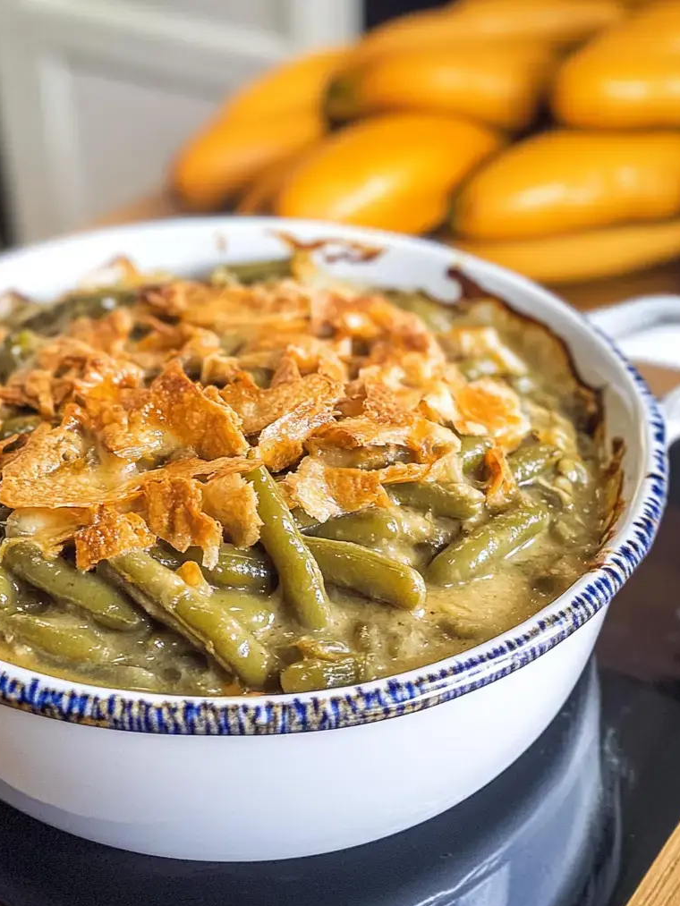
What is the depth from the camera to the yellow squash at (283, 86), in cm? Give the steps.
Edges: (219, 112), (346, 49)
Actual size across the view ~ 8.3 cm
Size in pixels = sqrt((346 - 219)**2 + (112 - 49)**2) = 142 px
Focal length ~ 1130 px
Distance = focal length * actual size / size in pixels = 1130 * 8.3 / 142 = 66.0 cm
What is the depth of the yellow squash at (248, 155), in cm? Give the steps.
Edges: (182, 202), (312, 111)
Actual size across the view ~ 8.6 cm
Size in pixels = sqrt((312 - 182)**2 + (202 - 111)**2) = 159 px
Distance = focal length * actual size / size in pixels = 1130 * 8.6 / 159 = 61.1 cm
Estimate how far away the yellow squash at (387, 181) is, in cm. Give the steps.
Edges: (274, 212), (500, 143)
Actual size across the view ~ 11.3 cm
Size in pixels = sqrt((500 - 274)**2 + (212 - 143)**2) = 236 px
Distance = focal length * actual size / size in pixels = 1130 * 11.3 / 236 = 54.1 cm
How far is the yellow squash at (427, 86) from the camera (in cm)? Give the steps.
Edges: (335, 76), (545, 89)
Actual size across the view ~ 10.6 cm
Size in pixels = sqrt((545 - 335)**2 + (89 - 76)**2) = 210 px
Distance = focal length * actual size / size in pixels = 1130 * 10.6 / 210 = 57.0 cm
